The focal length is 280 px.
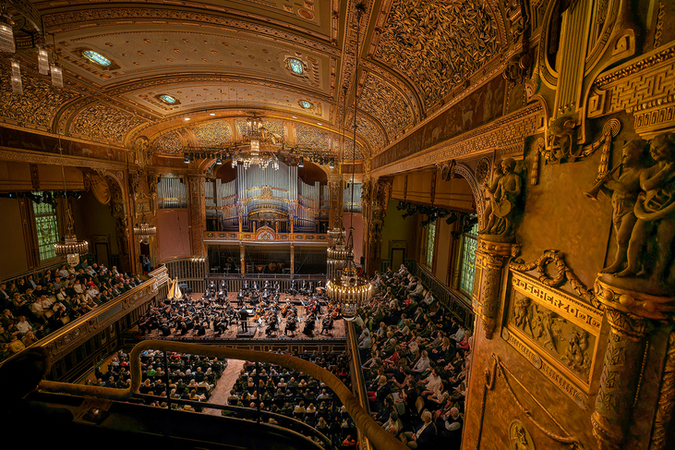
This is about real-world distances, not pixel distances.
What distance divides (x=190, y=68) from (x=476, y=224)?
940cm

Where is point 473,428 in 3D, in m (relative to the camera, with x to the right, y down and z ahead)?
(1.68, 2.51, 3.45)

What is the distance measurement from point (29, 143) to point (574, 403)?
44.1ft

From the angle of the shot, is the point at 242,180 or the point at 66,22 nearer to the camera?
the point at 66,22

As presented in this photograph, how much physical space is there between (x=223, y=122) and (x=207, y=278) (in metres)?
9.14

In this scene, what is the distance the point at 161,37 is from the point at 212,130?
8.54 metres

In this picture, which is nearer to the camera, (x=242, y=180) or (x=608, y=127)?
(x=608, y=127)

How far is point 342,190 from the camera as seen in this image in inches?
647

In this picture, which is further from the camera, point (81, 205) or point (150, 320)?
point (81, 205)

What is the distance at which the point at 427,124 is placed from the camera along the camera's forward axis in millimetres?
5562

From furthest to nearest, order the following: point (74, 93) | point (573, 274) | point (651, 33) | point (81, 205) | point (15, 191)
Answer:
point (81, 205) → point (15, 191) → point (74, 93) → point (573, 274) → point (651, 33)

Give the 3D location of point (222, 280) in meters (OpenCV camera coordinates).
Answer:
(-6.86, 3.32, 16.72)

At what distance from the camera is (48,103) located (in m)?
8.28

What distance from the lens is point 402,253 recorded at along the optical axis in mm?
14320

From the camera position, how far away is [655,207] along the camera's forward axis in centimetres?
157

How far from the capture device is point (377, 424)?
1455 millimetres

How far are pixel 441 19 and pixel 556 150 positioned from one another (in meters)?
2.45

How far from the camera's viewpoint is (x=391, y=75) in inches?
216

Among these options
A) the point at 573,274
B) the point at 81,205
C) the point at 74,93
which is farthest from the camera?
the point at 81,205

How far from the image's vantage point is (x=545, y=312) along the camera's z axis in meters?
2.52

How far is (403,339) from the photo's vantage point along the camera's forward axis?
25.7 feet

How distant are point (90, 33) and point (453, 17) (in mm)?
6538

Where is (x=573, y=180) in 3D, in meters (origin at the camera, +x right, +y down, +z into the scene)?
(1.90, -0.36, 2.24)
